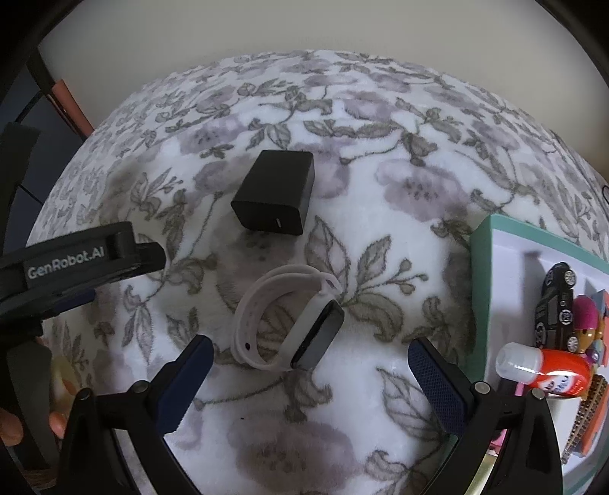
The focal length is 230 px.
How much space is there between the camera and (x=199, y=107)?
0.240 metres

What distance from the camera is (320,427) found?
0.106 m

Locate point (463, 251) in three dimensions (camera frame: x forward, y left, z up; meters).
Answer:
(0.130, -0.102, 0.011)

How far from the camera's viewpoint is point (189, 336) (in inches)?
5.19

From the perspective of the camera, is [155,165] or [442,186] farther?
[155,165]

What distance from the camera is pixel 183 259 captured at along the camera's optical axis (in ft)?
0.499

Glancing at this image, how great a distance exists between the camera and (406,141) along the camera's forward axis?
16.4 cm

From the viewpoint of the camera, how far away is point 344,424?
10.5 cm

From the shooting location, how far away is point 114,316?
0.143 metres

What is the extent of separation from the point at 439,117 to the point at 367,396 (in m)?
0.257

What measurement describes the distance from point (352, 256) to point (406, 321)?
0.162 feet

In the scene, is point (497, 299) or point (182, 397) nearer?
point (182, 397)

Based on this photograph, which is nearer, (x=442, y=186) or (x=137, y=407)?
(x=137, y=407)

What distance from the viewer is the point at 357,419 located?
106mm

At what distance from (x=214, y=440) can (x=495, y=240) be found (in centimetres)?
22.2

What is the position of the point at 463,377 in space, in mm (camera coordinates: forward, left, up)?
(67, -58, -41)

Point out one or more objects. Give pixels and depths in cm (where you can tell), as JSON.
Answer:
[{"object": "black toy car", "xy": [558, 300]}, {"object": "white smart band", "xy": [289, 329]}, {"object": "teal-rimmed box", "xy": [483, 266], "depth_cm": 10.4}, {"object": "pale wall", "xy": [304, 27]}, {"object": "floral blanket", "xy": [399, 236], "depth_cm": 14.0}, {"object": "black charger block", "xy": [274, 192], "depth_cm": 12.8}]

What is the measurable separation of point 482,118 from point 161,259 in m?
0.349
